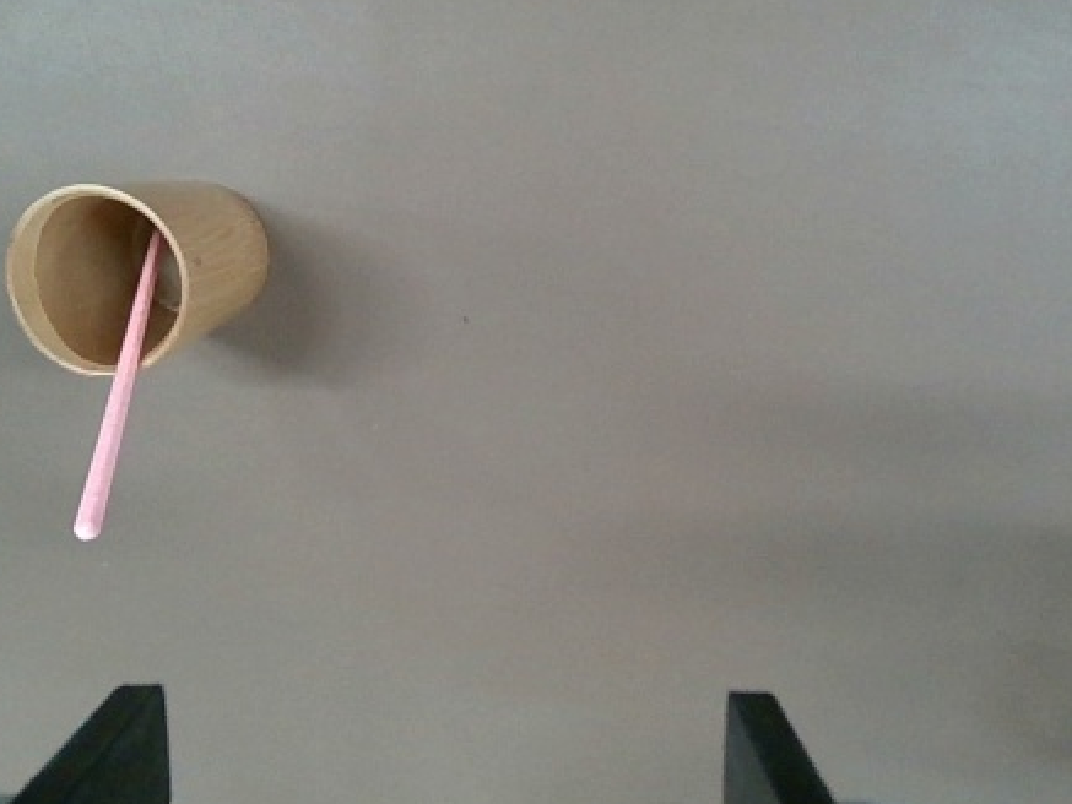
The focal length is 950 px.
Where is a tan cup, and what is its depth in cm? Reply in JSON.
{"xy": [79, 243], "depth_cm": 44.8}
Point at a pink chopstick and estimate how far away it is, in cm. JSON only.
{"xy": [101, 474], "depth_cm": 36.0}
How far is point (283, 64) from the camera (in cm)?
50.2
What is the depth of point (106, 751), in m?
0.13
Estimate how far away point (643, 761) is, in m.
0.59
